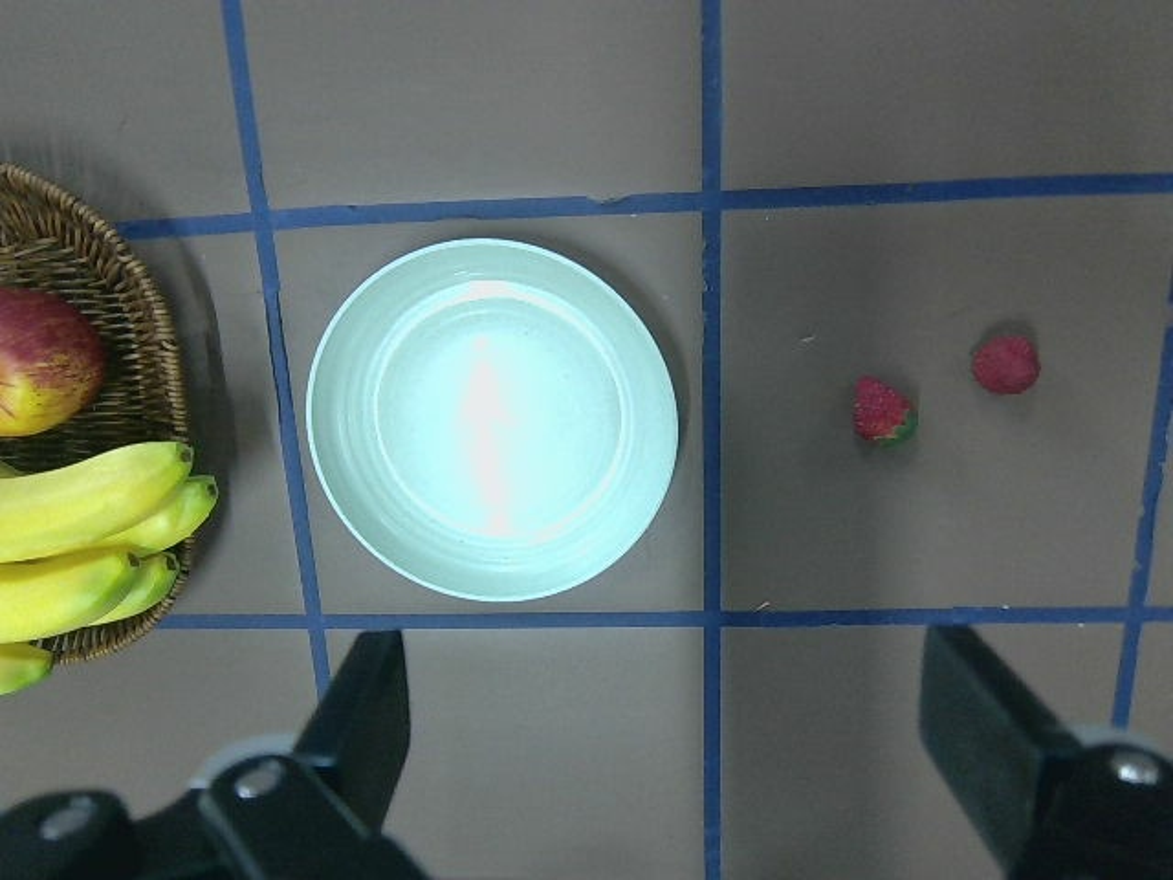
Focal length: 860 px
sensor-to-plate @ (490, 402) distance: 46.7 cm
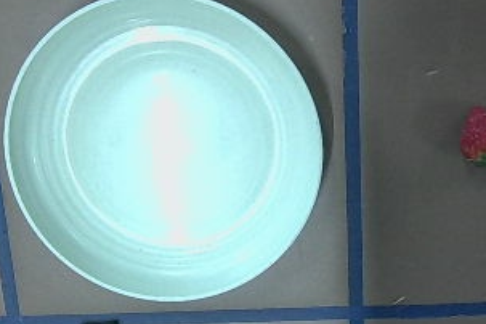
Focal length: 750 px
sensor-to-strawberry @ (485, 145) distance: 45.6 cm
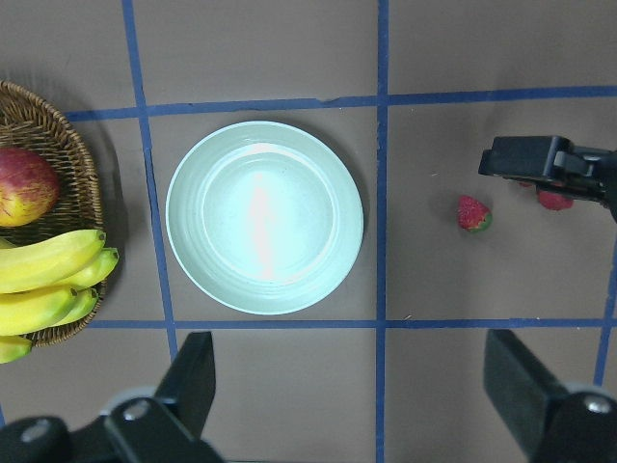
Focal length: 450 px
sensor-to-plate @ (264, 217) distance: 46.4 cm
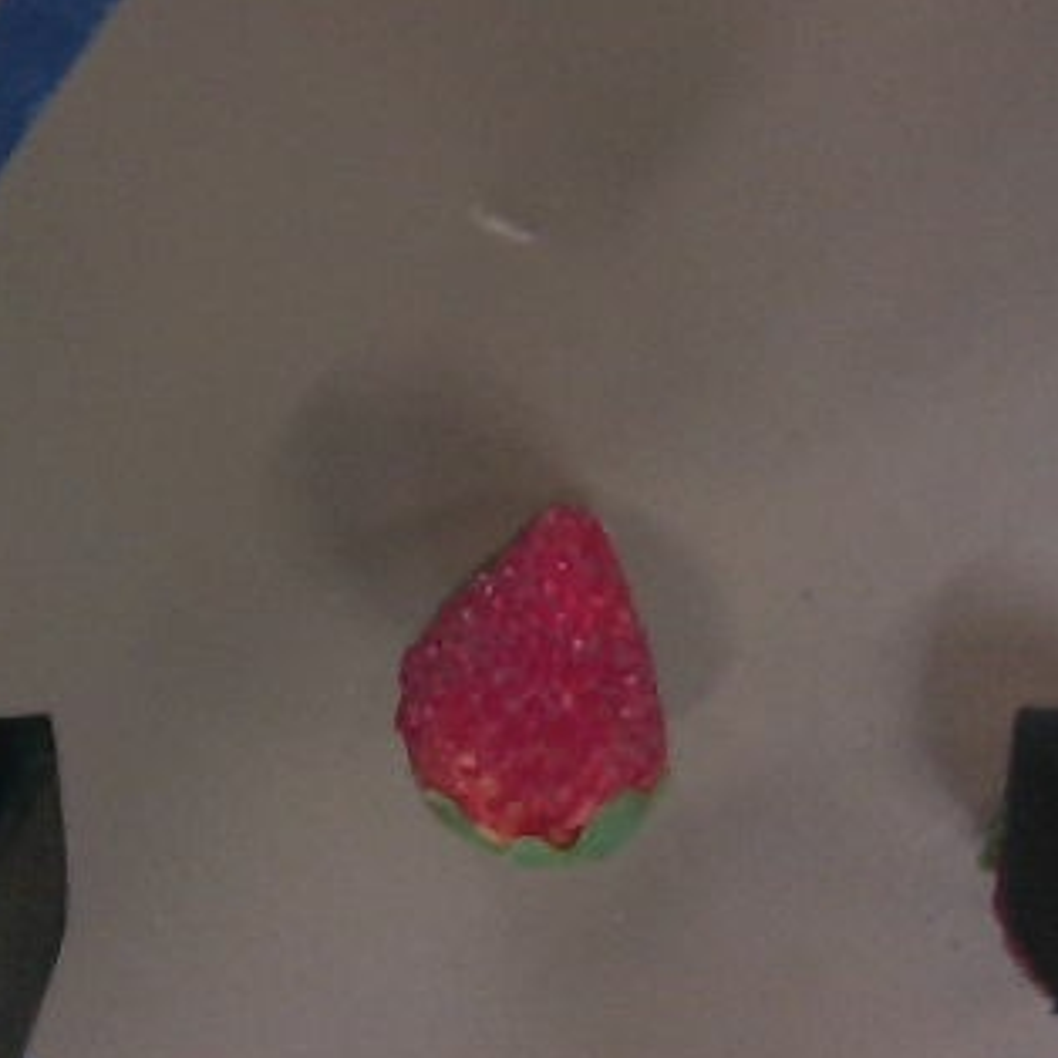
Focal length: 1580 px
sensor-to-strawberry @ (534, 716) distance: 16.8 cm
